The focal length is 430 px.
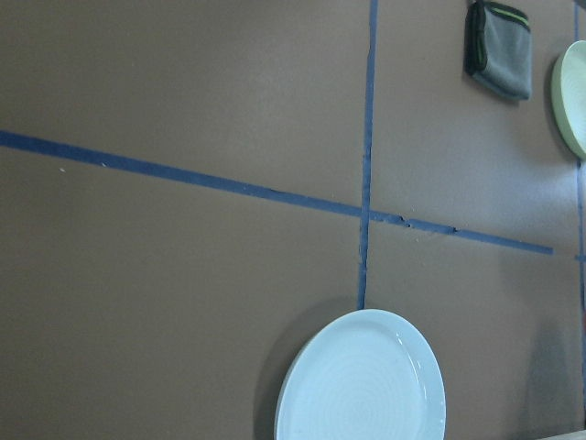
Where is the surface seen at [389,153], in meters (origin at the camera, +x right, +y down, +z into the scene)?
(0.099, -0.071, 0.440)

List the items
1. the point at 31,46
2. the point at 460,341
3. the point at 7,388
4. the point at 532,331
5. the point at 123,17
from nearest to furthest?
the point at 7,388 → the point at 31,46 → the point at 123,17 → the point at 460,341 → the point at 532,331

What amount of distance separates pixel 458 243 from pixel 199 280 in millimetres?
300

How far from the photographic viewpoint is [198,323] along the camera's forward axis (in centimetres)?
32.3

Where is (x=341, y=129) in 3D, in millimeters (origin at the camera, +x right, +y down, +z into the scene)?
(47, -90, 412)

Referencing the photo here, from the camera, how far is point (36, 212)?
0.277 m

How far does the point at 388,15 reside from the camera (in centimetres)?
45.8

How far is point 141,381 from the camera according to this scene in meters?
0.299

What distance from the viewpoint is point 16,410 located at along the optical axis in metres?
0.261

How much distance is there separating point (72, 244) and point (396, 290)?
0.958 ft

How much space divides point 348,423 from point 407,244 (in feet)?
0.597

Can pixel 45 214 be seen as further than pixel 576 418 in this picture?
No

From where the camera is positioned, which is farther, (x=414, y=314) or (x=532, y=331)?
(x=532, y=331)

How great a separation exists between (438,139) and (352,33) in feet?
0.492

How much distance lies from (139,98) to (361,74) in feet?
0.730

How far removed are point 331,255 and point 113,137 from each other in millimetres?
206

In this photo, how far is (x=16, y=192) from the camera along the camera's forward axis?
27.3 cm

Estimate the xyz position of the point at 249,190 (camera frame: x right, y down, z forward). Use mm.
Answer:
(-37, -27, 356)

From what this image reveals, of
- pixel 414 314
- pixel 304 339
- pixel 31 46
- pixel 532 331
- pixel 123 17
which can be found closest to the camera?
pixel 31 46

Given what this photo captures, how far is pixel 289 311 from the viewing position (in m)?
0.363

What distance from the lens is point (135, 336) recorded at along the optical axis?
30.0 centimetres

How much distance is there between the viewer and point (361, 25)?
43.7 cm

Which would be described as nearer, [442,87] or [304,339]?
[304,339]
